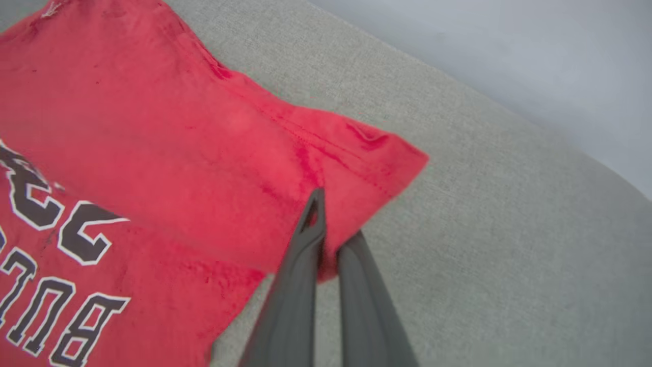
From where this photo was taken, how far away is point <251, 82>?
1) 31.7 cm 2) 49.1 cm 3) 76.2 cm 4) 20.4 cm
4
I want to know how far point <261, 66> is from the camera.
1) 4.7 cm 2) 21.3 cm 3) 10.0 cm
2
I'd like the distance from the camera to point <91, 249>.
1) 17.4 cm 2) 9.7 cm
1
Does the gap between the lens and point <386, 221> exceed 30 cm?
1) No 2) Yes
1
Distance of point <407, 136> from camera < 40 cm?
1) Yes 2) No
1
